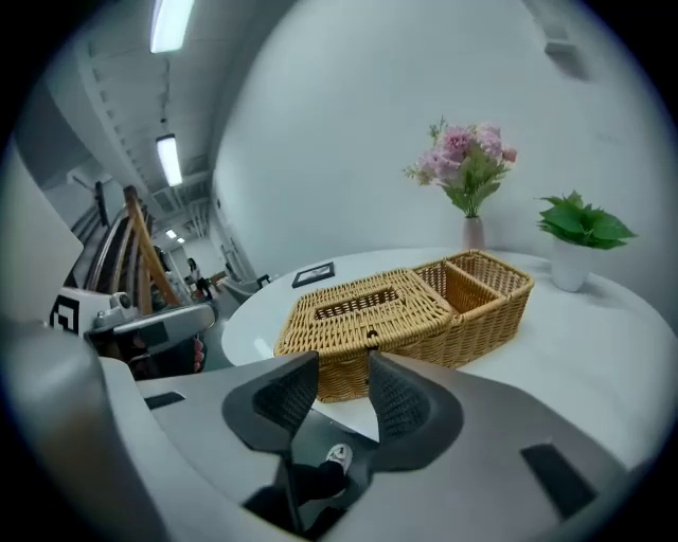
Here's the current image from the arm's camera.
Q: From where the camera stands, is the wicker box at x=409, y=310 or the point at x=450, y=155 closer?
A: wicker box at x=409, y=310
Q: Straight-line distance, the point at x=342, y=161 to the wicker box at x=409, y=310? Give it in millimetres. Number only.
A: 679
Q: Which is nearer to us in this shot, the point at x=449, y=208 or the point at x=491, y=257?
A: point at x=491, y=257
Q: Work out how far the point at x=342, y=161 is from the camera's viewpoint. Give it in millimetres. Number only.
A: 600
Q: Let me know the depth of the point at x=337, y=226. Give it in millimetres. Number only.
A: 801
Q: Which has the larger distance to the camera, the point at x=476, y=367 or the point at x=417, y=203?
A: point at x=417, y=203
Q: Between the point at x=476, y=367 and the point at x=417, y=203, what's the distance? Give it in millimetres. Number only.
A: 509
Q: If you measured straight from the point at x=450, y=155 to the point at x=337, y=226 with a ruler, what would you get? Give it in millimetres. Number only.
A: 635
